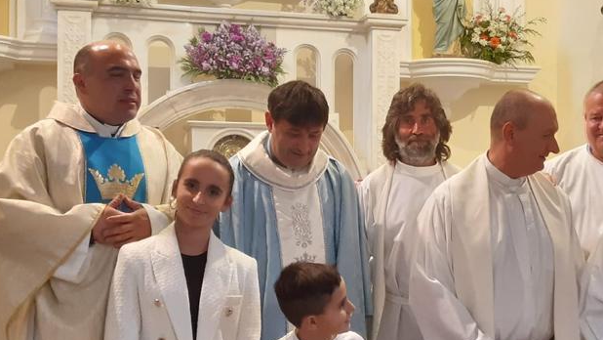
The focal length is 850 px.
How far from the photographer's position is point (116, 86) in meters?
3.08

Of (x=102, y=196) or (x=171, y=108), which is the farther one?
(x=171, y=108)

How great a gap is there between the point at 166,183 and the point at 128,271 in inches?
25.1

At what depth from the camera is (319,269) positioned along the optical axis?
253cm

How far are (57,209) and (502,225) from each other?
1.55 meters

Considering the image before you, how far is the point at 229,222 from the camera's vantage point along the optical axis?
3.12m

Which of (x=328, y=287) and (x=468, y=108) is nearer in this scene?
(x=328, y=287)

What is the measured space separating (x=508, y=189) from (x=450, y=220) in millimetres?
243

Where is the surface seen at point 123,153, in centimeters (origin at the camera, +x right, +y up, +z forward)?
(-64, 6, 317)

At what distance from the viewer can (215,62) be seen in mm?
7891

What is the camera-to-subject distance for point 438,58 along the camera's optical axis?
349 inches

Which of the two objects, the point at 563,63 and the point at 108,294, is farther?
the point at 563,63

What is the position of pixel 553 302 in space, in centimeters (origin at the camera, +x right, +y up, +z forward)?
(88, -46, 289)

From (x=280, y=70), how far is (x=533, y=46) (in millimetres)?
3166

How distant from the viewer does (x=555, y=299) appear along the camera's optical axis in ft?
9.43

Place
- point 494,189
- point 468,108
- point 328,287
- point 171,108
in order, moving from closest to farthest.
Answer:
point 328,287, point 494,189, point 171,108, point 468,108

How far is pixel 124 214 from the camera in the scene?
114 inches

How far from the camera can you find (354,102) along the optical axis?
27.7 ft

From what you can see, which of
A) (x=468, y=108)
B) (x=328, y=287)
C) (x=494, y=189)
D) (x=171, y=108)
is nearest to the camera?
(x=328, y=287)

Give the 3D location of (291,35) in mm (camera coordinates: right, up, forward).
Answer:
(-89, 1278, 8250)

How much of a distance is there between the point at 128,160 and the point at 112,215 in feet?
1.08

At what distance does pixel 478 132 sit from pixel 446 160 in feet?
19.1

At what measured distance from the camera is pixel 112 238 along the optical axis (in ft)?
9.47
